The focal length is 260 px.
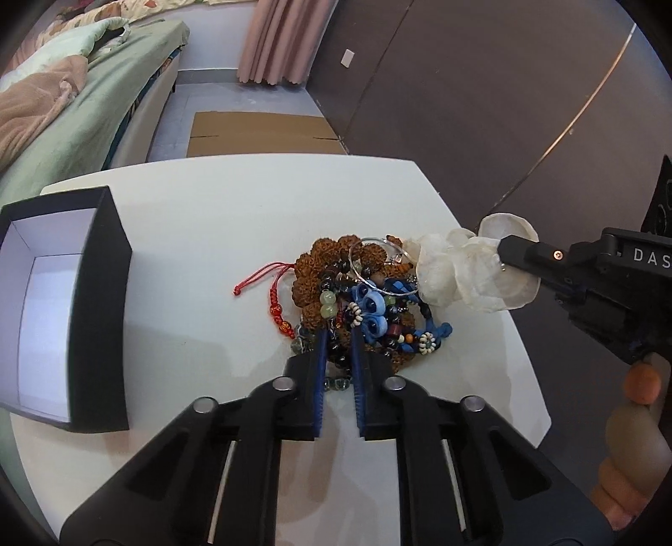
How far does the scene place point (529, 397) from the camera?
0.179 metres

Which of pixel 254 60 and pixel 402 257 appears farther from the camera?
pixel 254 60

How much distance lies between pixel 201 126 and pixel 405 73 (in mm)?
864

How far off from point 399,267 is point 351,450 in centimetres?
12.2

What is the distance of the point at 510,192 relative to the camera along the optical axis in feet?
1.633

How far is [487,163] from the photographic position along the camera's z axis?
0.535m

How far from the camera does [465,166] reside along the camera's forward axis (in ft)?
1.953

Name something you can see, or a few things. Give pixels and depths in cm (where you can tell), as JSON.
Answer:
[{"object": "cream organza pouches", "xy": [470, 268], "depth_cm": 13.9}, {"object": "dark wall", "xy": [461, 105], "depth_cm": 55.2}, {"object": "bed", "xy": [75, 105]}, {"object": "open black box", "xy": [62, 311]}, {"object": "silver bangle", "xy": [378, 268]}, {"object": "white table", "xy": [234, 218], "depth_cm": 17.8}]

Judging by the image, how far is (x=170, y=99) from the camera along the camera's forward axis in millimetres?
947

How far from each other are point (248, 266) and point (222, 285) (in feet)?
0.072

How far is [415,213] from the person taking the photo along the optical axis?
25.2cm

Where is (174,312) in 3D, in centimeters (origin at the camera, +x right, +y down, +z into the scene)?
(-9.5, 2.5, 13.0)

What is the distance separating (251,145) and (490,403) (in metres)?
1.074

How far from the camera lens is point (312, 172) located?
0.232m

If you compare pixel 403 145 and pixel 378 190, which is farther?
pixel 403 145

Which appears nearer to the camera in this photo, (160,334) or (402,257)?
(160,334)

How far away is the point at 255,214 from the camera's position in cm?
18.6

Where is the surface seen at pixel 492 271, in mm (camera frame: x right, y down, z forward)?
(90, 1, 130)
